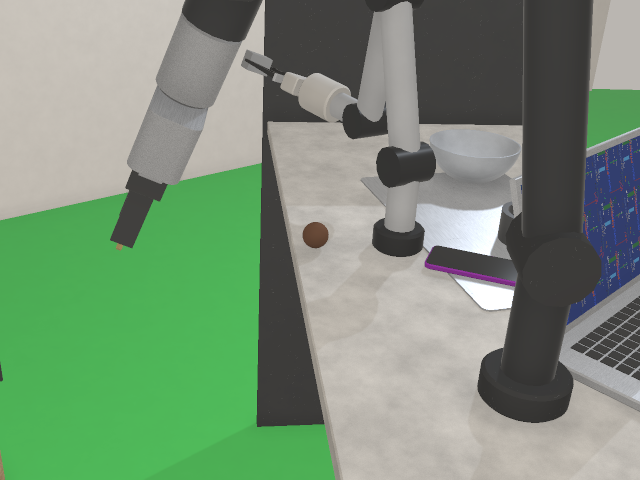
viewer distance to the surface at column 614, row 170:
1.01 metres.
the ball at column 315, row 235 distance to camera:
1.12 metres.
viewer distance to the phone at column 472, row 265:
1.09 metres.
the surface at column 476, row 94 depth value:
1.76 metres.
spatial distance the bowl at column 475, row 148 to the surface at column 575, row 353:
0.69 metres.
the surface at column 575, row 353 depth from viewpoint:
0.89 metres.
